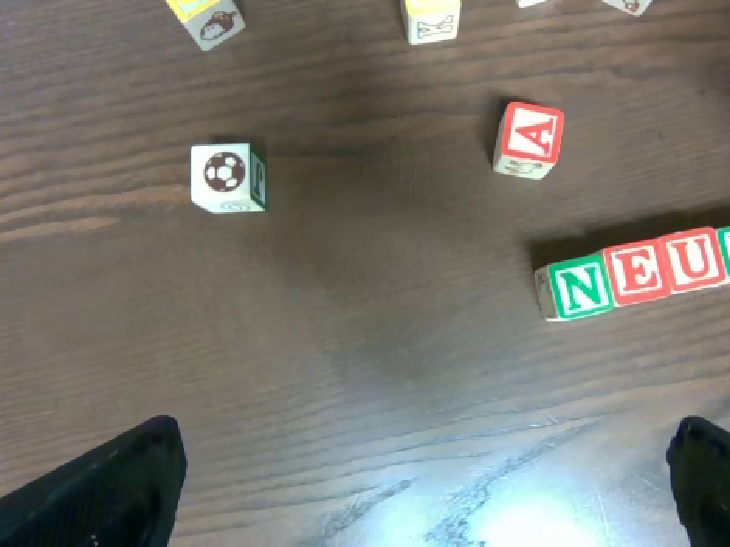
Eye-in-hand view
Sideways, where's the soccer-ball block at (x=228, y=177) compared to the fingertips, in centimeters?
About 9.7cm to the left.
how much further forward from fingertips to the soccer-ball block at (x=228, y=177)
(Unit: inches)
7.0in forward.
